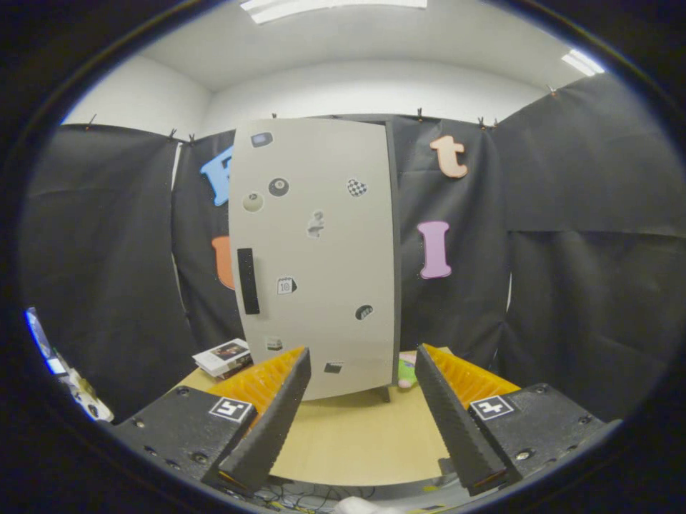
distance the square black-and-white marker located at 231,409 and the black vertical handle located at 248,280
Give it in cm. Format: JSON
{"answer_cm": 35}

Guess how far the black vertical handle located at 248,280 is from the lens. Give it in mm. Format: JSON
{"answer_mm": 394}

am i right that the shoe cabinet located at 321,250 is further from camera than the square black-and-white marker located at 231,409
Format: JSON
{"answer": true}

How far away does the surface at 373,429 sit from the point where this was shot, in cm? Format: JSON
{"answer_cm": 47}

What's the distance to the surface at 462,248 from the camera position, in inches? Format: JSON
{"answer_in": 41}

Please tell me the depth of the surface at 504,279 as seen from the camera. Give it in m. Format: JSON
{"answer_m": 1.02}

